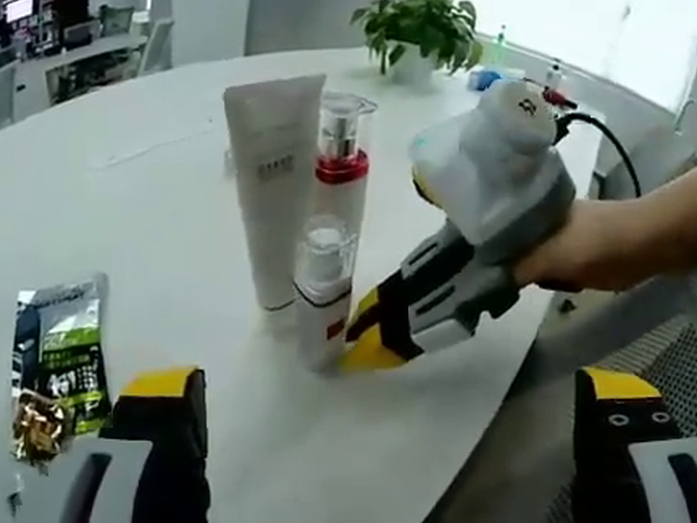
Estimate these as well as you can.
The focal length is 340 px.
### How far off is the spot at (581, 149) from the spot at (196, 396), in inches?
approximately 39.1 in

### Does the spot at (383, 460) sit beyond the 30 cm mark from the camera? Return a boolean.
false

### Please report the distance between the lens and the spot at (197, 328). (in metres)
approximately 0.263 m

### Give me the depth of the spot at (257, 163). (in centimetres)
approximately 16.7 cm

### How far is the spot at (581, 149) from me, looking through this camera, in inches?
approximately 29.0 in

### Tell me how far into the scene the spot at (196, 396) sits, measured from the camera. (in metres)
approximately 0.100 m

